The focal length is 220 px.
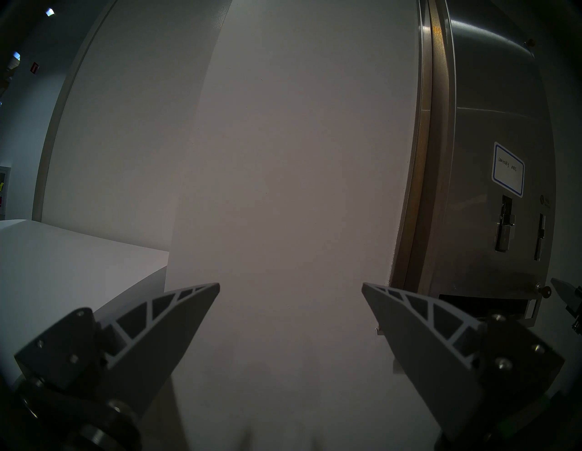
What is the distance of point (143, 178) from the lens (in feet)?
1.527

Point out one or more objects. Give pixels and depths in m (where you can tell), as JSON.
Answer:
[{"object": "brushed-steel dispenser door", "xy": [491, 110], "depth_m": 0.259}, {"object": "small lock", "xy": [541, 289]}]

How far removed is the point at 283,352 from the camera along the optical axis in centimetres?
27.4

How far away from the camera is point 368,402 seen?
30.7 cm

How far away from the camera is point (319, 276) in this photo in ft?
0.898

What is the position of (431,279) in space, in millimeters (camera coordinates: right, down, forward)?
(173, 65, 256)

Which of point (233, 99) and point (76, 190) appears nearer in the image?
point (233, 99)

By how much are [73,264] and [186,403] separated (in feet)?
0.843

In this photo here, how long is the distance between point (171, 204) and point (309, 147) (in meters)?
0.368

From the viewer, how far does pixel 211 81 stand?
0.769ft

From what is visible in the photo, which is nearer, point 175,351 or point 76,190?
point 175,351

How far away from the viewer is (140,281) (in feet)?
0.868

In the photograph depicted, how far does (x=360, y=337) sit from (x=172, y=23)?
2.493 feet

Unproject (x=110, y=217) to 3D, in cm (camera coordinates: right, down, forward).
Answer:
(-41.1, -2.1, 45.4)

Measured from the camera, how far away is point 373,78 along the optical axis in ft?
0.866

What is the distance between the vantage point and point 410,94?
0.251 meters

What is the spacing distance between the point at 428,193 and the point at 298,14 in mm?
284

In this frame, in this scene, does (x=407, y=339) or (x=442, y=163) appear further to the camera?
(x=442, y=163)
